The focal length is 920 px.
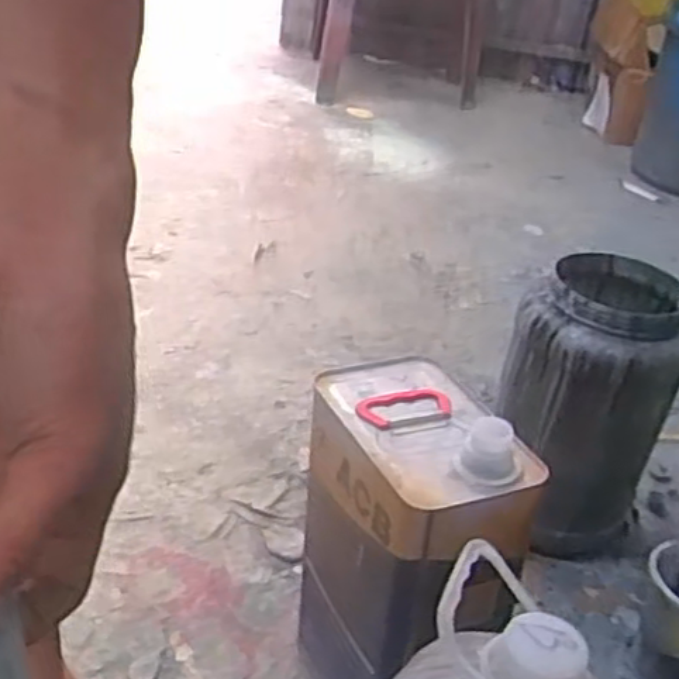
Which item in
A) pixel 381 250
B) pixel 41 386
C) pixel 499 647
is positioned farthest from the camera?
pixel 381 250

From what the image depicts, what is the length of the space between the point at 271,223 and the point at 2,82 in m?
1.310

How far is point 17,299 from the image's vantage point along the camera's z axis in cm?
26.8

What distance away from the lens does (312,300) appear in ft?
4.511

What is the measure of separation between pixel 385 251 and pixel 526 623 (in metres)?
1.193

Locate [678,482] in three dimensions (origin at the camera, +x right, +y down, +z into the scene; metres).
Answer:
(0.424, 0.180, 1.175)

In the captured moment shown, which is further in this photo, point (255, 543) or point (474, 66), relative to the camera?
point (474, 66)

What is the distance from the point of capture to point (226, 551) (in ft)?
3.051

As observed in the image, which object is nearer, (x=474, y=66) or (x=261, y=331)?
(x=261, y=331)

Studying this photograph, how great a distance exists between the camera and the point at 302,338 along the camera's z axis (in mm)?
1300

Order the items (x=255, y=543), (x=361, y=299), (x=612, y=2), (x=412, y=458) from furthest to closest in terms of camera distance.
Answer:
(x=612, y=2) > (x=361, y=299) > (x=255, y=543) > (x=412, y=458)

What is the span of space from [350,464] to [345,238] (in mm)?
932

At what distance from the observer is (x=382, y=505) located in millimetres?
623

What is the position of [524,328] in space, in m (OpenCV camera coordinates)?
(0.182, -0.010, 0.924)

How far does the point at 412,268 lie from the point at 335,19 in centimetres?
73.4

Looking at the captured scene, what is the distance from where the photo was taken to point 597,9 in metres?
2.190

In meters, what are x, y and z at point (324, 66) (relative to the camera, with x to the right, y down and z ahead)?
(-0.035, -0.605, 2.102)

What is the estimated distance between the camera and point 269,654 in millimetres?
820

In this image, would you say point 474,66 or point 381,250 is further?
point 474,66

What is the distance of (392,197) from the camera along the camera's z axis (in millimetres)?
1763

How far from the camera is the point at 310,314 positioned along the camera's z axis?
1.348 meters

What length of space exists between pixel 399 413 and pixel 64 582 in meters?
0.402

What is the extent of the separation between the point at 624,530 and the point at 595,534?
0.040 meters
